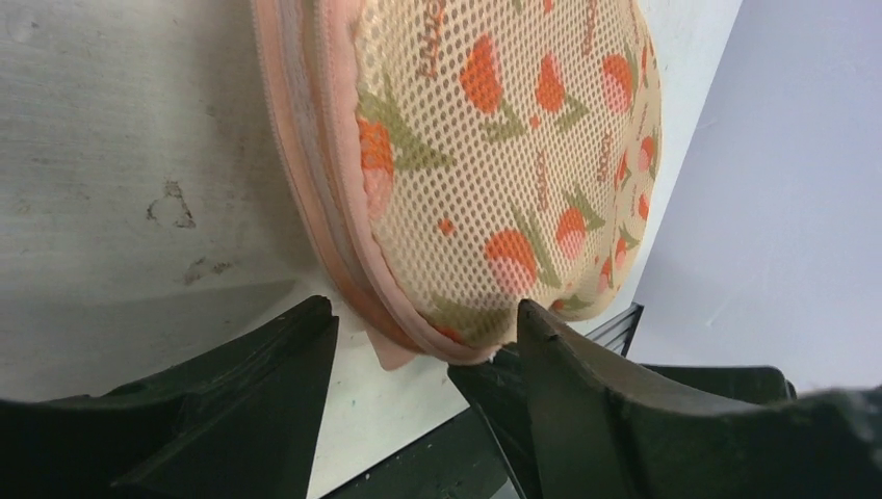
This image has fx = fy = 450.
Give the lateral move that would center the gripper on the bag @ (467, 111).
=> right 0.013 meters
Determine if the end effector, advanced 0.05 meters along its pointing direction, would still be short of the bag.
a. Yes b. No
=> b
